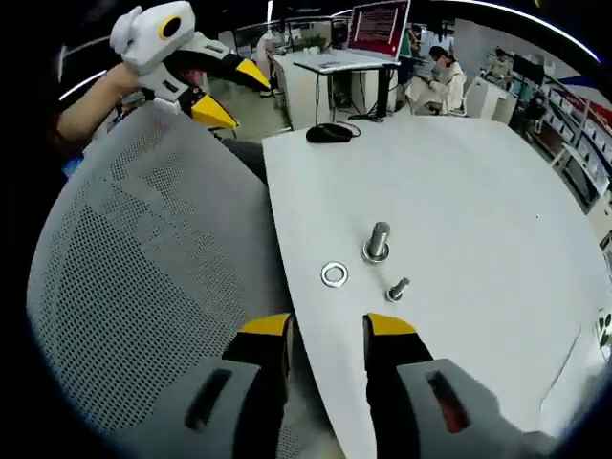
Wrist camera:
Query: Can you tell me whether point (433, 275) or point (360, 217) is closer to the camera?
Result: point (433, 275)
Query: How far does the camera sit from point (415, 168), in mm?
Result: 387 millimetres
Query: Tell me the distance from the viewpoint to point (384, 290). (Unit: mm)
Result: 246 millimetres
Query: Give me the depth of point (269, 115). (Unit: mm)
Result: 2405 millimetres
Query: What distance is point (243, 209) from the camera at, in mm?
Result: 301 millimetres
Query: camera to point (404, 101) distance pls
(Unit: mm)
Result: 1901 millimetres
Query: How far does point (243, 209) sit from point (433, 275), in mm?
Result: 302 millimetres
